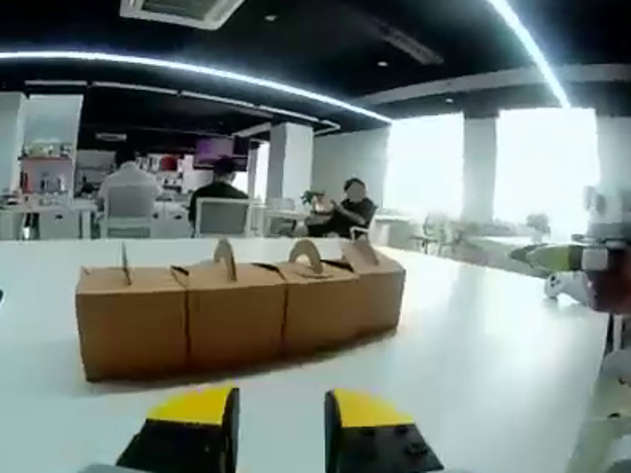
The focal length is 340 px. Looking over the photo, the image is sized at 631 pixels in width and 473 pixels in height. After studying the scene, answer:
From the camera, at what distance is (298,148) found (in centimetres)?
565.8

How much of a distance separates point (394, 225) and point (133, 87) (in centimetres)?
427.6

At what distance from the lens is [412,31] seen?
2800mm

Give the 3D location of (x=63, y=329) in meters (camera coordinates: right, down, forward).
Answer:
(-0.288, 0.110, 0.300)

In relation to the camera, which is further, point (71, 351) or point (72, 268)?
point (72, 268)

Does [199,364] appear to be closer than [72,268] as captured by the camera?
Yes

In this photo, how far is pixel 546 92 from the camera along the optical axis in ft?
11.26

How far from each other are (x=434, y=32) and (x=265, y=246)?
294.8 cm

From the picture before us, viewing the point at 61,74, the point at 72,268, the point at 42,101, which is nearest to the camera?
the point at 72,268

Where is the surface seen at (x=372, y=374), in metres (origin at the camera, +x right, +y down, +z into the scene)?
(0.059, 0.136, 0.314)

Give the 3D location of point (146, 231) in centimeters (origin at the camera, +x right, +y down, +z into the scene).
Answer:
(-141.8, -4.0, 259.6)

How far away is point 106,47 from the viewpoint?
8.965 ft

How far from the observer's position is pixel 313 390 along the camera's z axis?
0.28 meters

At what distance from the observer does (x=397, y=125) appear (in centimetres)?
520.8

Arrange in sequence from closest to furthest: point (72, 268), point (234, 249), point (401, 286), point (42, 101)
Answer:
1. point (401, 286)
2. point (72, 268)
3. point (234, 249)
4. point (42, 101)

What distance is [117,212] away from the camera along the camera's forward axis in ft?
7.98

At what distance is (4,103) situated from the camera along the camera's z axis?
2851mm

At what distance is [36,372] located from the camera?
8.02 inches

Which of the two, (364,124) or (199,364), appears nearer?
(199,364)

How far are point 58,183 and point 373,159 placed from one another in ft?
15.26

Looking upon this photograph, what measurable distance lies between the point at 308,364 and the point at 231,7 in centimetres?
269.8

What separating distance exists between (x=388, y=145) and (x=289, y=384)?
214.03 inches

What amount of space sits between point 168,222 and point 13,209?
5.172 ft
